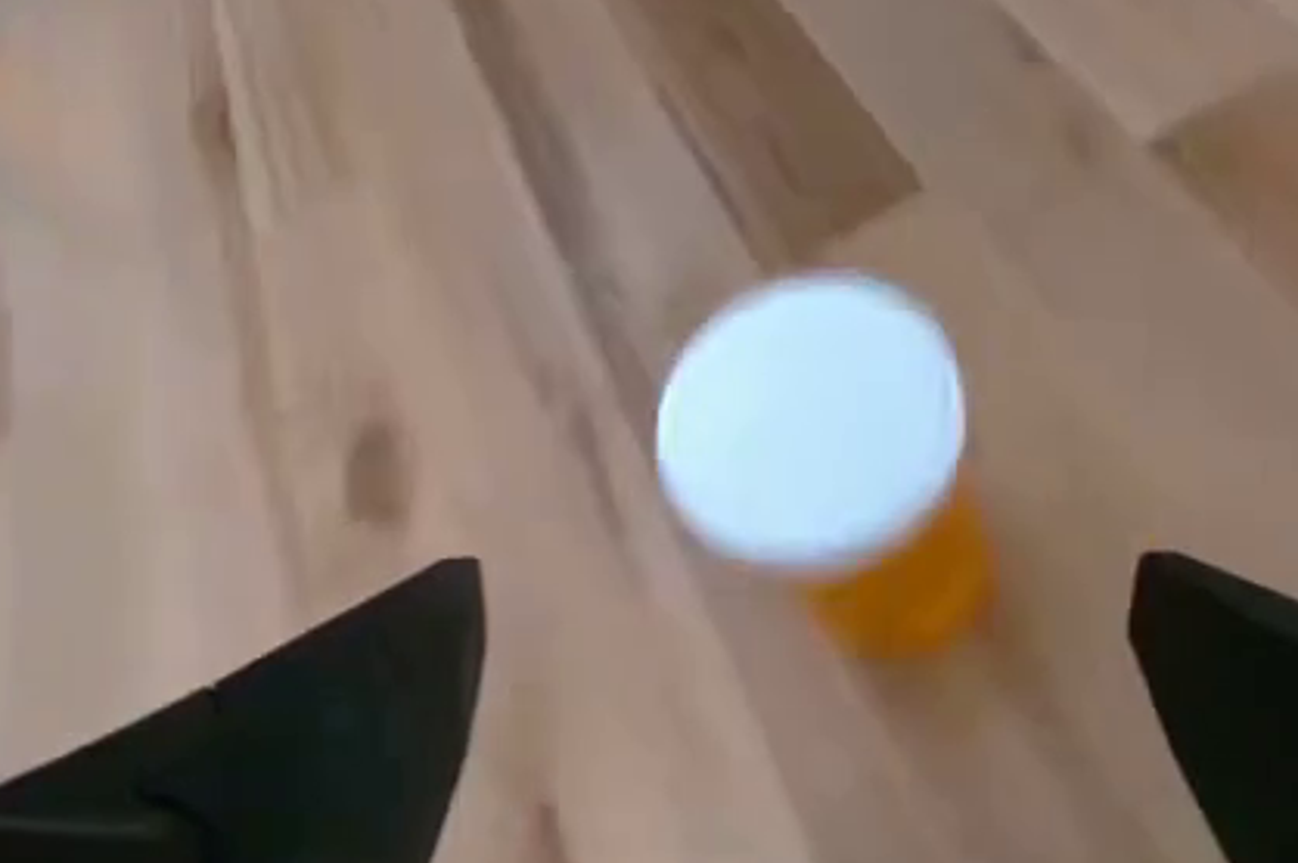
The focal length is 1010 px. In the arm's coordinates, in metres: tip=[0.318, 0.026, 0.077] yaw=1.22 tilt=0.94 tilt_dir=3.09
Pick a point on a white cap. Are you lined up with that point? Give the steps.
White cap: at (815, 386)
Spot straight below the gripper: (964, 754)
Error right in the image ~ -0.006 m
Error up in the image ~ 0.040 m
Image right, in the arm's axes = (cos(yaw), sin(yaw)) = (cos(1.22), sin(1.22)) = (0.344, 0.939)
Image up, in the arm's axes = (-sin(yaw), cos(yaw)) = (-0.939, 0.344)
Move = error right * image right + error up * image up = -0.006 * (0.344, 0.939) + 0.040 * (-0.939, 0.344) = (-0.040, 0.008) m
Goal = tip + move = (0.318, 0.026) + (-0.040, 0.008) = (0.278, 0.034) m
Length of the move = sqrt((-0.040)**2 + 0.008**2) = 0.041 m
Lined up (within 0.02 m)? 0.041 >= 0.02, so no
